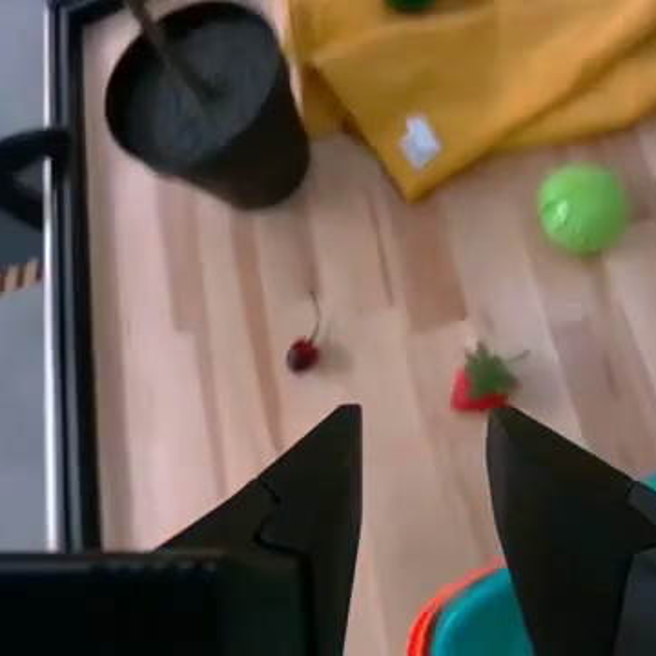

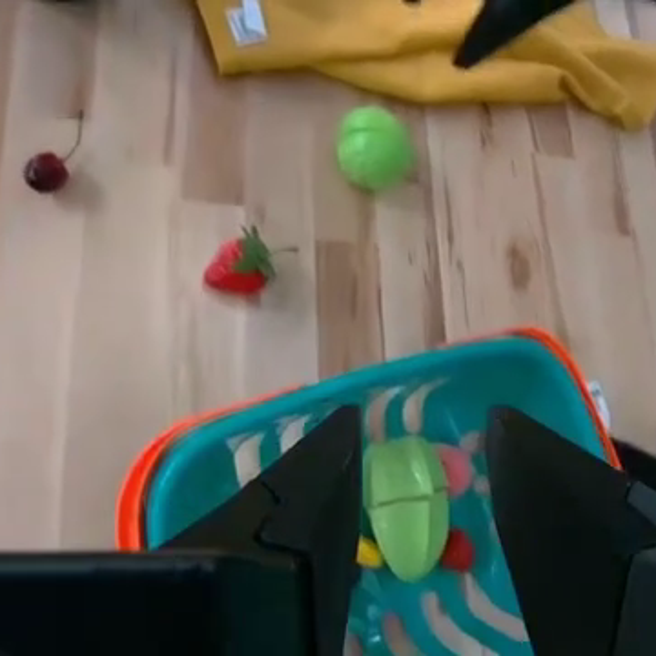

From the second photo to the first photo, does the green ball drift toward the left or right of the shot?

right

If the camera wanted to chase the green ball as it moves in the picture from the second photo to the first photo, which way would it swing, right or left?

right

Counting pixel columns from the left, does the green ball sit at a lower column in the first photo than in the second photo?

no

